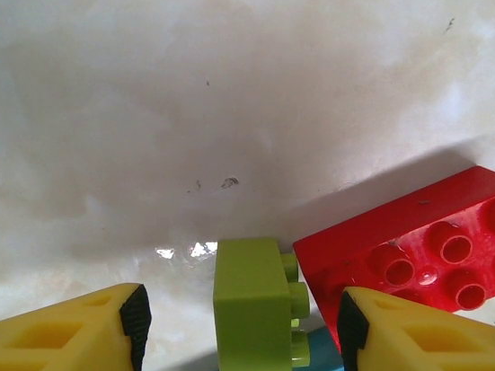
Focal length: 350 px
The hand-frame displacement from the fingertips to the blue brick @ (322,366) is 2.5cm right, 3.2cm down and 0.4cm forward.
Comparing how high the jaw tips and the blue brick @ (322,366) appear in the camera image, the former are higher.
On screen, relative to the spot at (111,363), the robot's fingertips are higher.
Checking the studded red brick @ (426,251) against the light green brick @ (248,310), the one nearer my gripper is the light green brick.
